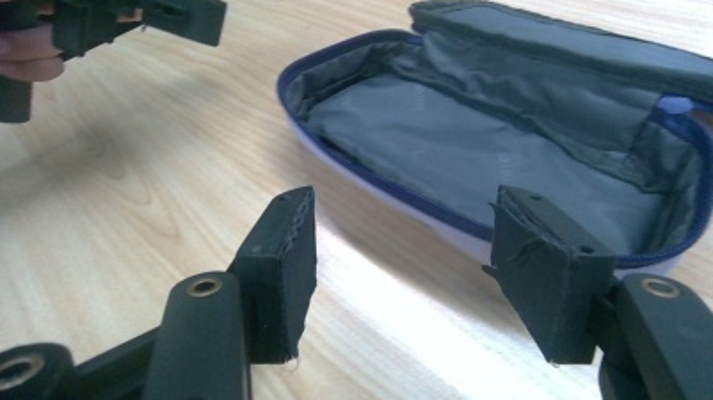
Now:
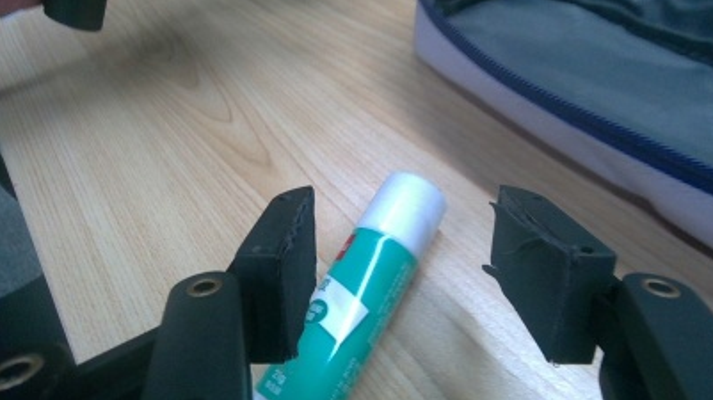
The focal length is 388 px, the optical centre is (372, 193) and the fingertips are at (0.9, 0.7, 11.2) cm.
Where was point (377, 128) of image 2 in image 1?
[265, 198]
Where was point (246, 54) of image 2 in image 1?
[163, 144]
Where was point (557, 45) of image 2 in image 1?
[406, 115]
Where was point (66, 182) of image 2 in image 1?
[7, 269]
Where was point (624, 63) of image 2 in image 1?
[451, 126]
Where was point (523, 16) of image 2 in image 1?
[381, 94]
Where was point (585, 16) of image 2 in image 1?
[426, 91]
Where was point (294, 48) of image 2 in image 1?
[203, 136]
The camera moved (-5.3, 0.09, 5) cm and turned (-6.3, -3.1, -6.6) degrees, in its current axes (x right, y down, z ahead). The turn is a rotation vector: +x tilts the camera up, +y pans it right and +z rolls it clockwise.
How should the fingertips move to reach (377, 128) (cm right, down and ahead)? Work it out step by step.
Match in image 1: (265, 198)
Lens distortion: small
Without the rotation = (265, 198) rotated by (6.3, 3.1, 6.6) degrees = (289, 144)
Disparity in x = 289 - 377 = -88 px
Pixels from centre = 289 - 372 = -83 px
Depth = (focal length * move right - pixels from centre * move ahead) / disparity = (388 * (-5.3) - (-83) * 5) / (-88) = (-2056.4 - (-415)) / (-88) = -1641.4 / (-88) = 18.7 cm
Right of the camera = (x - centre x) * depth / focal length = (377 - 372) * 18.7 / 388 = 0.2 cm
Down from the camera = (y - centre y) * depth / focal length = (128 - 193) * 18.7 / 388 = -3.1 cm
Offset = (right, down, depth) - fingertips = (0.2, -3.1, 18.7) - (0.9, 0.7, 11.2) = (-0.7, -3.8, 7.5) cm
Between the fingers? no
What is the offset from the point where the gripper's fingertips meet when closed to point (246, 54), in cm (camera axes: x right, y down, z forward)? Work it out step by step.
Match in image 1: (163, 144)
Lens distortion: small
Without the rotation = (163, 144) rotated by (6.3, 3.1, 6.6) degrees = (194, 79)
Disparity in x = 194 - 246 = -52 px
Pixels from centre = 194 - 372 = -178 px
Depth = (focal length * move right - pixels from centre * move ahead) / disparity = (388 * (-5.3) - (-178) * 5) / (-52) = (-2056.4 - (-890)) / (-52) = -1166.4 / (-52) = 22.4 cm
Right of the camera = (x - centre x) * depth / focal length = (246 - 372) * 22.4 / 388 = -7.3 cm
Down from the camera = (y - centre y) * depth / focal length = (54 - 193) * 22.4 / 388 = -8.0 cm
Offset = (right, down, depth) - fingertips = (-7.3, -8.0, 22.4) - (0.9, 0.7, 11.2) = (-8.2, -8.7, 11.2) cm
Between the fingers? no
